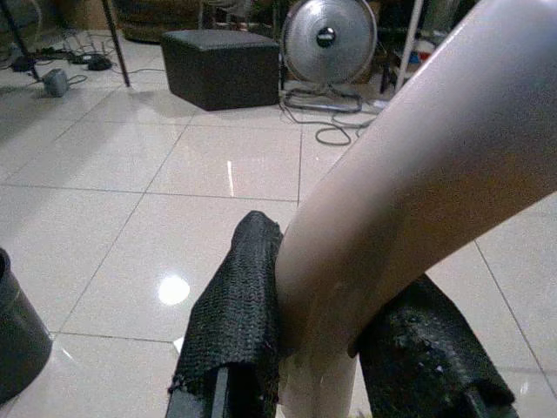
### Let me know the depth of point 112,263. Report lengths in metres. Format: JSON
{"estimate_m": 0.942}

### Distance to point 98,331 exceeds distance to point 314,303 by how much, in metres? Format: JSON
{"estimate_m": 0.725}

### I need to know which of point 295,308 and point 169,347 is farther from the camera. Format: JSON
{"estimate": "point 169,347"}

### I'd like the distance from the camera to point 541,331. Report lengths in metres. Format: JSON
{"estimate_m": 0.790}

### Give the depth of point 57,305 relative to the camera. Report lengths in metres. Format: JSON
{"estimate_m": 0.843}

